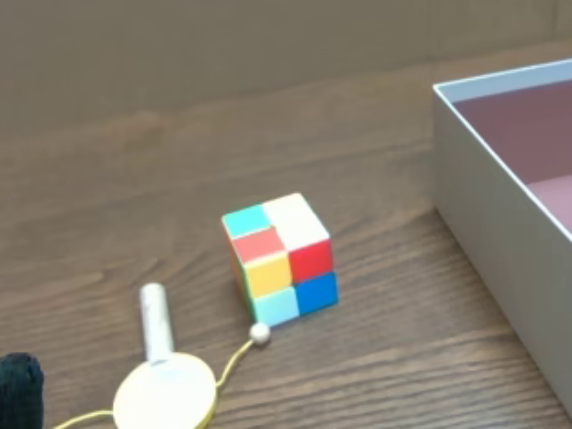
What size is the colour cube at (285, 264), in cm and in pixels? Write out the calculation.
Real size ≈ 6.7 cm
Edges: (266, 203), (302, 315)
Size in the image = sqrt((302 - 266)^2 + (315 - 203)^2) = 118 px
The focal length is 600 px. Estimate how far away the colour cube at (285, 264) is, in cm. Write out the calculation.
Distance = focal length * real size / size in the image = 600 * 6.7 / 118 = 34.1 cm
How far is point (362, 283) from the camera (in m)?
0.360
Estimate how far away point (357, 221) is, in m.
0.413
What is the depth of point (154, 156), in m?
0.520
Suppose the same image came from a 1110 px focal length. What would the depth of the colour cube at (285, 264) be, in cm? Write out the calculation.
Distance = focal length * real size / size in the image = 1110 * 6.7 / 118 = 63.0 cm
